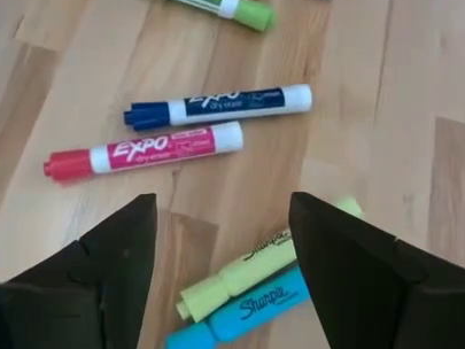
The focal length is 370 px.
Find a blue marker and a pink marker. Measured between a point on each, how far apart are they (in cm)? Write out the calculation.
Blue marker: pixel (288, 99), depth ≈ 23.9 cm
Pink marker: pixel (215, 139), depth ≈ 22.8 cm
Offset in the image plane ≈ 5.5 cm
Depth offset = 23.9 - 22.8 = 1.1 cm
Distance = sqrt(offset in the image plane^2 + depth offset^2) = sqrt(5.5^2 + 1.1^2) = 5.6 cm
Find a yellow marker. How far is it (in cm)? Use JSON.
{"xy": [261, 263], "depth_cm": 20.9}
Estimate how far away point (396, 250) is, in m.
0.070
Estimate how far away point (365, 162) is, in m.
0.248
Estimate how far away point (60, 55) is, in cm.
25.6
